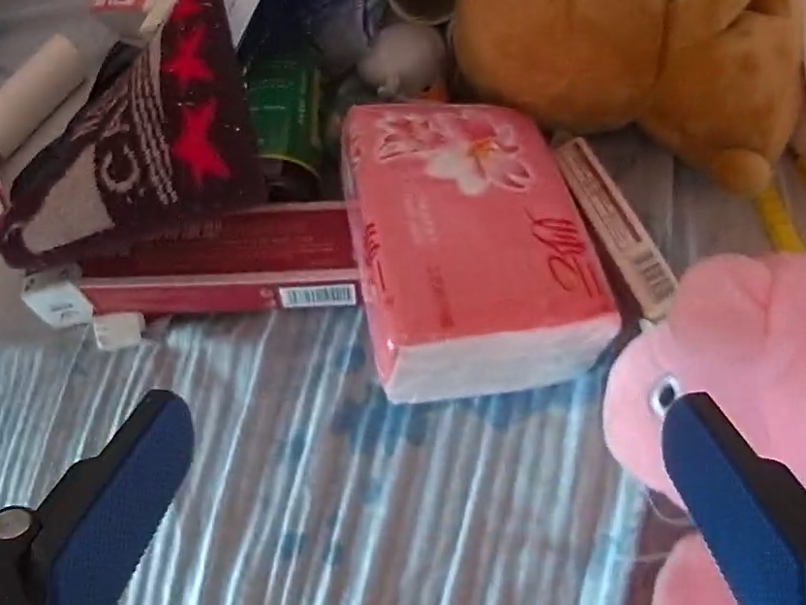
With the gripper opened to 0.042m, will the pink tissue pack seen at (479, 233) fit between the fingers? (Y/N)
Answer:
N
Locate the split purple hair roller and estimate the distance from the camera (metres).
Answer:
I don't see any split purple hair roller in this image.
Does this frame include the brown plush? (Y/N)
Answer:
Y
